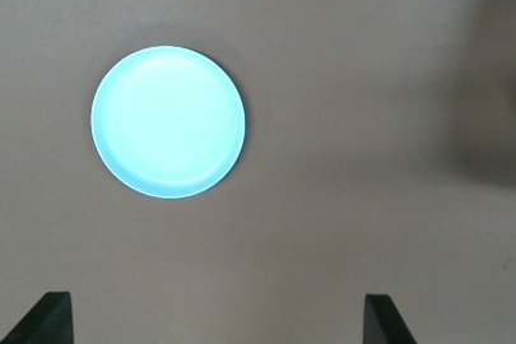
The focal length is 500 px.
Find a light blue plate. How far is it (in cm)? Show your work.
Position in the image: (166, 107)
Opposite edges: (113, 67), (222, 176)
Size in pixels = √((222 − 113)² + (176 − 67)²) = 154 px
Physical size ≈ 18.4 cm
Depth = focal length × physical size / size in pixels = 500 × 18.4 / 154 = 59.7 cm
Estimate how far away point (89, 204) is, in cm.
63.5
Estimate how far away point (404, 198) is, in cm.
62.4
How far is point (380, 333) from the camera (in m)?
0.129
